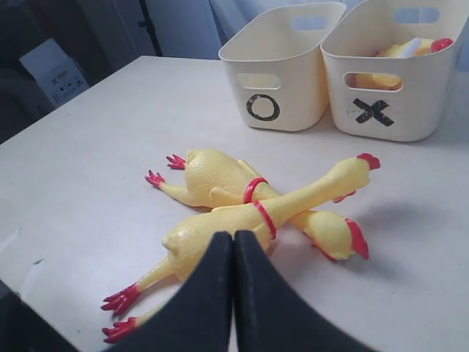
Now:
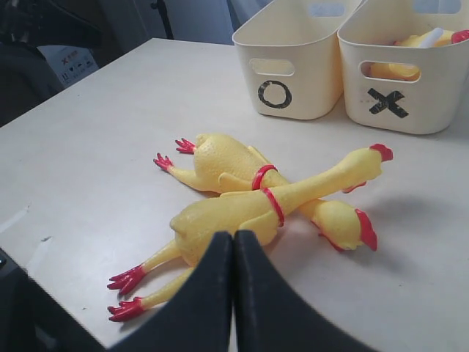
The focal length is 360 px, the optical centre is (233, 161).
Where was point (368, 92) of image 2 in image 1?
[354, 102]
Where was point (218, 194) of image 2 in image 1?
[210, 209]
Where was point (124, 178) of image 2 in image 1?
[115, 197]
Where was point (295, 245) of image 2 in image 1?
[288, 257]
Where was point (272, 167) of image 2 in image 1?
[262, 180]
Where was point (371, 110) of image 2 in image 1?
[357, 119]
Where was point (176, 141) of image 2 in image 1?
[167, 157]
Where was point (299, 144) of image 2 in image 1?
[289, 156]
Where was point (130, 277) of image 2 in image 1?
[123, 297]
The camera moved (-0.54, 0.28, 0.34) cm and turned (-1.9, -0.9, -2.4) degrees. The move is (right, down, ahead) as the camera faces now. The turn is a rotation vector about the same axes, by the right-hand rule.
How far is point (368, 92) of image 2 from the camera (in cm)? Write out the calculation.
In image 1: (354, 102)
Lens distortion: small
Corrected for the turn = (354, 102) rotated by (1.9, 0.9, 2.4) degrees = (364, 95)
Shift in x = 364 - 368 = -4 px, too small to triangulate
Depth: about 52.7 cm
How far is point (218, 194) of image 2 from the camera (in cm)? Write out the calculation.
In image 1: (210, 209)
Lens distortion: small
Corrected for the turn = (210, 209) rotated by (1.9, 0.9, 2.4) degrees = (214, 196)
Shift in x = 214 - 218 = -4 px, too small to triangulate
Depth: about 53.4 cm
